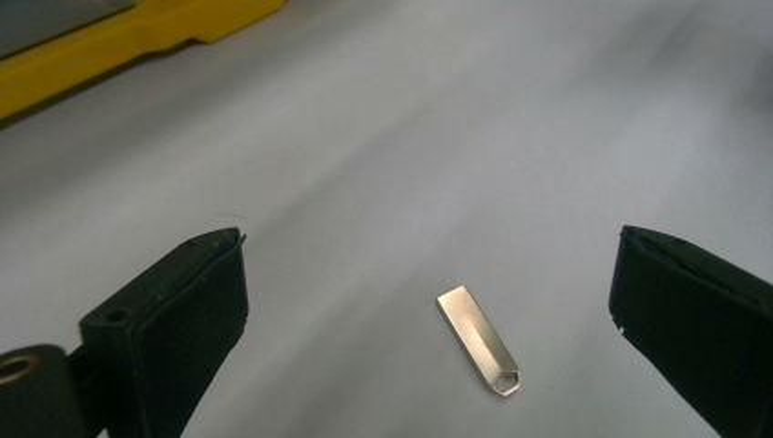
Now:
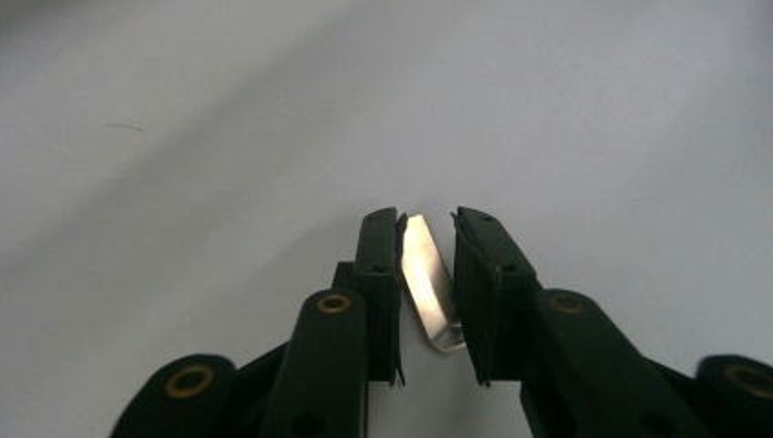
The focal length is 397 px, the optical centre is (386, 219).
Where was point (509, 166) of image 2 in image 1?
[534, 245]
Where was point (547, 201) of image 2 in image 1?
[567, 272]
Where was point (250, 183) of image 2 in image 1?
[331, 259]
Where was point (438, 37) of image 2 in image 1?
[469, 144]
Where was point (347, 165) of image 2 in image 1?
[406, 244]
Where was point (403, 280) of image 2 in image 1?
[456, 335]
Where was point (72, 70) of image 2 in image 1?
[190, 171]
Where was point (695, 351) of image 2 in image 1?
hidden
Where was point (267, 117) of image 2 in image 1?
[341, 207]
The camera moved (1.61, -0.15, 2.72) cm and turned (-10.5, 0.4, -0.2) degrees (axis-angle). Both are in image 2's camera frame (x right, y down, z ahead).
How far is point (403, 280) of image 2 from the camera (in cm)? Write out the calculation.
In image 1: (456, 335)
Lens distortion: small
With the camera's turn undone = (456, 335) rotated by (10.5, -0.4, 0.2) degrees = (450, 259)
Disparity in x = 450 - 403 = 47 px
Pixels from centre = 450 - 386 = 64 px
Depth = (focal length × move right - pixels from centre × move ahead) / disparity = (397 × 1.61 - 64 × 2.72) / 47 = (639.17 - 174.08) / 47 = 465.09 / 47 = 9.9 cm
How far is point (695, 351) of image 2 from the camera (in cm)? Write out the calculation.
In image 1: hidden, so can't triangulate
Estimated depth ≈ 10.8 cm
